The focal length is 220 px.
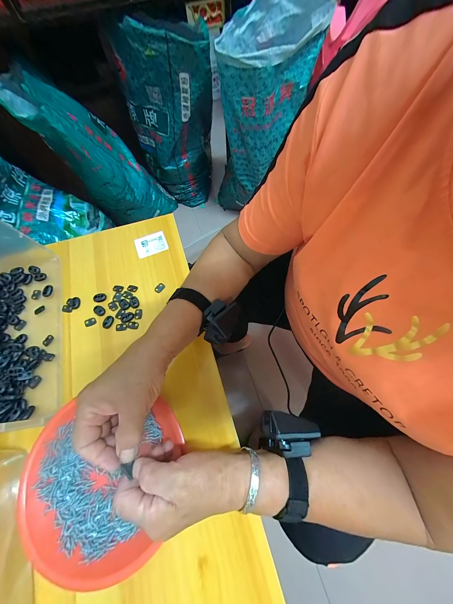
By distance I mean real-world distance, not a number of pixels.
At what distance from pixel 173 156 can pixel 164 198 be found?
197 mm

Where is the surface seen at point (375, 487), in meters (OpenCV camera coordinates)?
(0.153, 0.190, 0.222)

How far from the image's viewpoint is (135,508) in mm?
187

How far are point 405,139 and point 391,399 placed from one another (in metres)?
0.210

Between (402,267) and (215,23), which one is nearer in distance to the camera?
(402,267)

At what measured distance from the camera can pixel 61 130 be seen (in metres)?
0.567

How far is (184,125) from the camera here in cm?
81.2

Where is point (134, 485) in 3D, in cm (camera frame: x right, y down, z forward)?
(-8.6, 17.2, 20.3)

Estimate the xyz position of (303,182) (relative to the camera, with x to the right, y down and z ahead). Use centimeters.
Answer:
(7.1, -11.0, 20.0)

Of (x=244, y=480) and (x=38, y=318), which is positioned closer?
(x=244, y=480)

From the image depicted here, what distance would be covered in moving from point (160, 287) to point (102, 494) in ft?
0.958

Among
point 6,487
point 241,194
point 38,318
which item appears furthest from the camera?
point 241,194

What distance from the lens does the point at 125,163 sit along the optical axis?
0.878 m

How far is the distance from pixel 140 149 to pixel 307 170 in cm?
104.7

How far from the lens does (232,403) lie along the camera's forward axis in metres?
0.780

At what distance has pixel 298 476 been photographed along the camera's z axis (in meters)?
0.220

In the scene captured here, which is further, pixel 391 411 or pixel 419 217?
pixel 391 411

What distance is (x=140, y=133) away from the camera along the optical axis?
899mm

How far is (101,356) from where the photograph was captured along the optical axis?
1.142ft

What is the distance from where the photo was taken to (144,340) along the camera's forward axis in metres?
0.236

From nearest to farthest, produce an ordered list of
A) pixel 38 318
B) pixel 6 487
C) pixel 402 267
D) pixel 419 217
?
pixel 419 217 < pixel 402 267 < pixel 6 487 < pixel 38 318

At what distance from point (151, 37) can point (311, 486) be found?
41.11 inches

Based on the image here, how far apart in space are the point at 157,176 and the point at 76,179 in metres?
0.340
